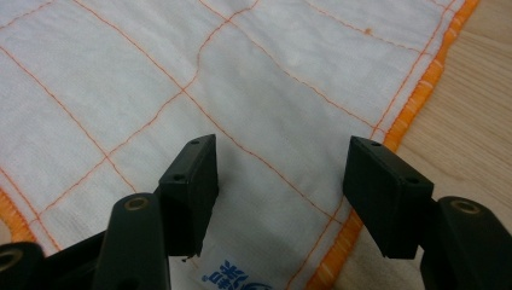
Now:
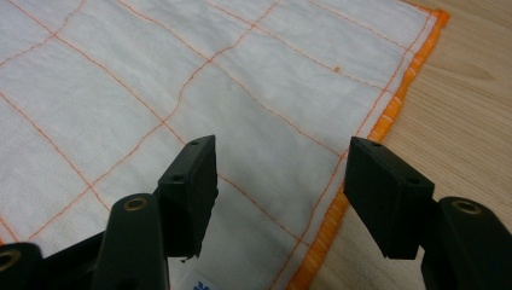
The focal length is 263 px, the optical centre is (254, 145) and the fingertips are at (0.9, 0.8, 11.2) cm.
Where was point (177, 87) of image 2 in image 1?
[195, 50]
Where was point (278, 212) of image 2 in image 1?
[308, 187]
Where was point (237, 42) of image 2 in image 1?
[255, 3]
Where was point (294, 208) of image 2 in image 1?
[325, 184]
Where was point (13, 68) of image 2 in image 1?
[22, 28]
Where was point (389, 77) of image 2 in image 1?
[427, 39]
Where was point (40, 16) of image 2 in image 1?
out of view
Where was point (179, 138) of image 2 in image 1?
[200, 107]
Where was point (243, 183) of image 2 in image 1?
[270, 156]
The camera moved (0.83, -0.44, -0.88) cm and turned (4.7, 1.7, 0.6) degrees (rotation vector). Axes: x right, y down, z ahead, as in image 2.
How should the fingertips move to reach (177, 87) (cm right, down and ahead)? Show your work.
Match in image 1: (195, 50)
Lens distortion: small
With the camera's turn undone = (195, 50) rotated by (-4.7, -1.7, -0.6) degrees = (188, 74)
Parallax in y = 74 - 87 = -13 px
Pixels from centre = 74 - 145 = -71 px
Depth = (focal length * move down - pixels from centre * move ahead) / parallax = (263 * (-0.44) - (-71) * (-0.88)) / (-13) = (-115.72 - 62.48) / (-13) = -178.2 / (-13) = 13.7 cm
Right of the camera = (x - centre x) * depth / focal length = (177 - 254) * 13.7 / 263 = -4.0 cm
Down from the camera = (y - centre y) * depth / focal length = (87 - 145) * 13.7 / 263 = -3.0 cm
From the fingertips = (right, down, depth) - fingertips = (-4.0, -3.0, 13.7) - (0.9, 0.8, 11.2) = (-4.9, -3.8, 2.5) cm
Is that point where the fingertips would close? no
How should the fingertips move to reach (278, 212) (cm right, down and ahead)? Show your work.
Match in image 1: (308, 187)
Lens distortion: small
With the camera's turn undone = (308, 187) rotated by (-4.7, -1.7, -0.6) degrees = (301, 209)
Parallax in x = 301 - 278 = 23 px
Pixels from centre = 301 - 254 = 47 px
Depth = (focal length * move right - pixels from centre * move ahead) / parallax = (263 * 0.83 - 47 * (-0.88)) / 23 = (218.29 - (-41.36)) / 23 = 259.65 / 23 = 11.3 cm
Right of the camera = (x - centre x) * depth / focal length = (278 - 254) * 11.3 / 263 = 1.0 cm
Down from the camera = (y - centre y) * depth / focal length = (212 - 145) * 11.3 / 263 = 2.9 cm
From the fingertips = (right, down, depth) - fingertips = (1.0, 2.9, 11.3) - (0.9, 0.8, 11.2) = (0.1, 2.1, 0.1) cm
Is that point where the fingertips would close? no
